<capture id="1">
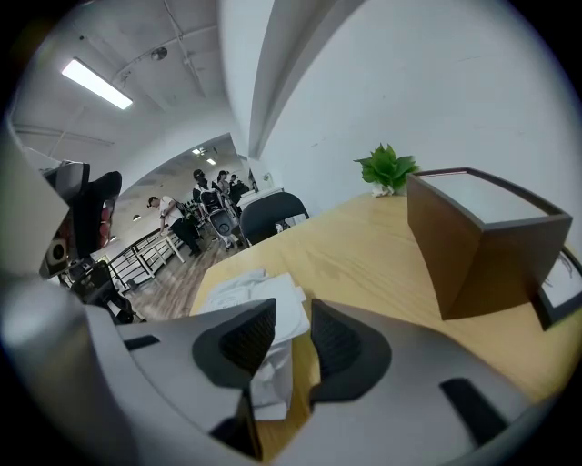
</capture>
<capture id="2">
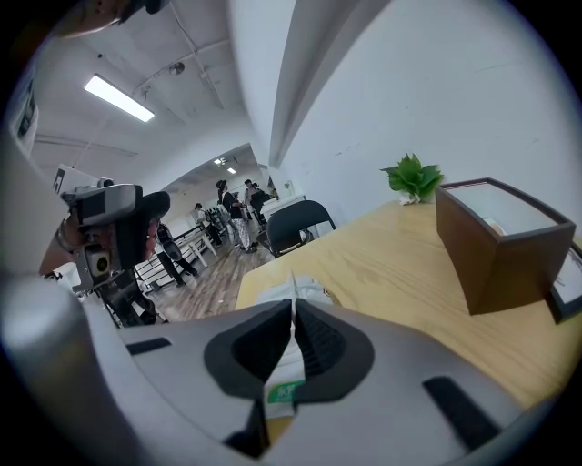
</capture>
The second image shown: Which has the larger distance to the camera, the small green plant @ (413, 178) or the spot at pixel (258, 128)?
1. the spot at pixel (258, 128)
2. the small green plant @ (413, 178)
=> 1
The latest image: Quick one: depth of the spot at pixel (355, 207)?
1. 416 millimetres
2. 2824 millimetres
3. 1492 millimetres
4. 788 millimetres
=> 4
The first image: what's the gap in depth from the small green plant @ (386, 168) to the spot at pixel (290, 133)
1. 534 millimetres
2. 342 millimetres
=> 1
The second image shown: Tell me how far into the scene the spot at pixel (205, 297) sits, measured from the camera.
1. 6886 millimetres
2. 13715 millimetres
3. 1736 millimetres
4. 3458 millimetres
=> 3
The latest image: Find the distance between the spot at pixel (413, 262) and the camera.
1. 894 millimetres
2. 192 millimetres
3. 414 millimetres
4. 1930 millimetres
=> 2
